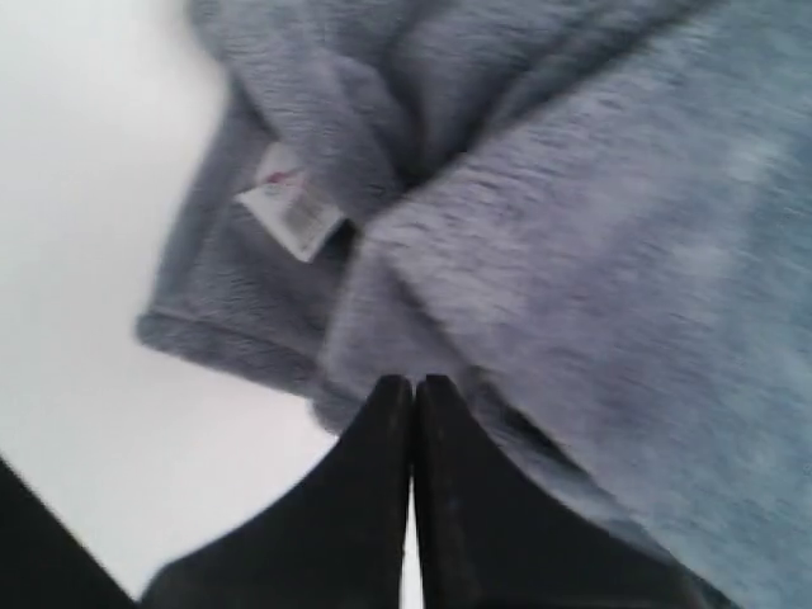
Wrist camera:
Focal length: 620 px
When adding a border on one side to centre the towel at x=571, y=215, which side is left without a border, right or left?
left
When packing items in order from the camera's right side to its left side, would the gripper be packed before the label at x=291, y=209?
yes
